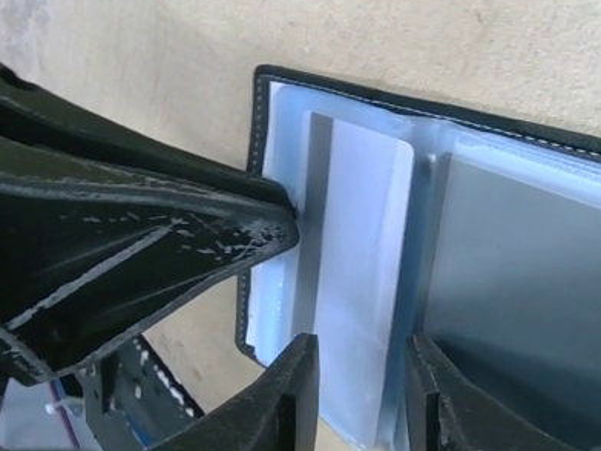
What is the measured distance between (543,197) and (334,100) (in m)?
0.070

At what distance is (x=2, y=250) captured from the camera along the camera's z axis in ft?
0.513

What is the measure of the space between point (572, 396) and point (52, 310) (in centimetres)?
13.2

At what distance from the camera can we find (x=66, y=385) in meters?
0.487

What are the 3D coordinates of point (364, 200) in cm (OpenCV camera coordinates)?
(1.7, -0.6, 15.6)

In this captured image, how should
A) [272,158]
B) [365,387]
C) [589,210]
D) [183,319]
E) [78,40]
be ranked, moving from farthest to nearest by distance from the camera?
[78,40]
[183,319]
[272,158]
[365,387]
[589,210]

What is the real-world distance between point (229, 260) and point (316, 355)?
2.08 inches

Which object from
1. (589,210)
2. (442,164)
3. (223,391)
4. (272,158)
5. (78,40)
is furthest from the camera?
(78,40)

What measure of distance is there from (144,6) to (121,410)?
24.1 cm

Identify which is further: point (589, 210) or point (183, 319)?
point (183, 319)

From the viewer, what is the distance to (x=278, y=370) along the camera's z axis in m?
0.114

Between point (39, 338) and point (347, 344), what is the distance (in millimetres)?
83

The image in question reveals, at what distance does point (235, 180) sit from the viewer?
0.178 metres

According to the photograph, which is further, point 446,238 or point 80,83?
point 80,83

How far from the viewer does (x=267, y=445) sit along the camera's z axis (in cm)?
7.9

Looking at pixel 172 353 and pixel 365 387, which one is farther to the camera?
pixel 172 353

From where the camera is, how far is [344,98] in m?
0.167

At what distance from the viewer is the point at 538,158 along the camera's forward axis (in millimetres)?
120

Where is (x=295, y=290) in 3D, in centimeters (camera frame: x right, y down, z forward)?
(-0.1, 2.1, 19.0)

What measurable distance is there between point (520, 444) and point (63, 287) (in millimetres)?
129

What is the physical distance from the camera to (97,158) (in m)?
0.168

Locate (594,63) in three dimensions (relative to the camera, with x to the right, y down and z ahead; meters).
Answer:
(0.057, -0.031, 0.114)

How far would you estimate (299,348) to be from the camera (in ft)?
0.420
